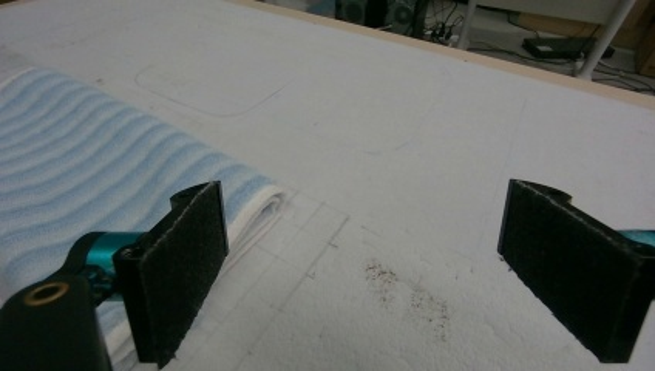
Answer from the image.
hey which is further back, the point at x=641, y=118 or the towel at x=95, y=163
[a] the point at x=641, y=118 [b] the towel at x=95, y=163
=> a
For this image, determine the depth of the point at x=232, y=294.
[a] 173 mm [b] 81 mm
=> a
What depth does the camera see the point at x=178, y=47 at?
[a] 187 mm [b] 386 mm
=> b
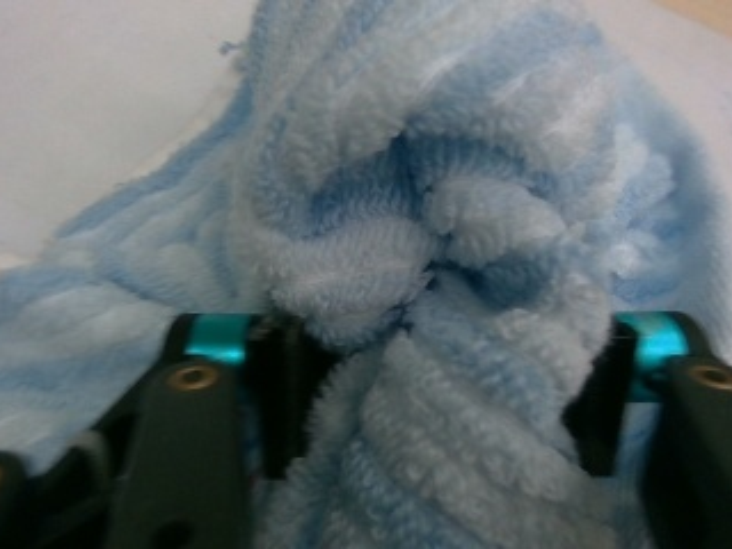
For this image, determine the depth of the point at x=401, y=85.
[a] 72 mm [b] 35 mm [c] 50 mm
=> a
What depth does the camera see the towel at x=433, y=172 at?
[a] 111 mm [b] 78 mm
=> b
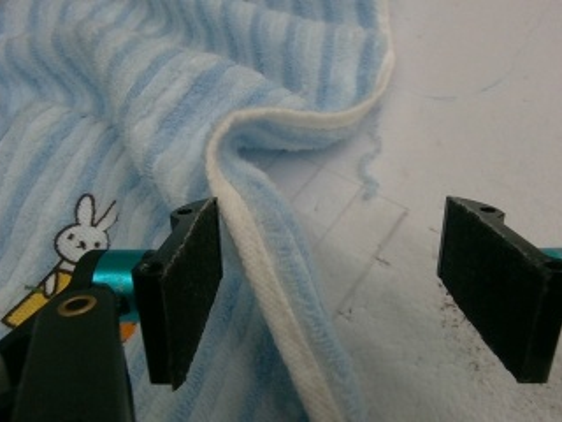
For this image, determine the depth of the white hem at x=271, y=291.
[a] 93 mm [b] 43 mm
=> a
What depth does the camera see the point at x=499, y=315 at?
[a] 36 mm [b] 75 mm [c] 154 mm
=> b
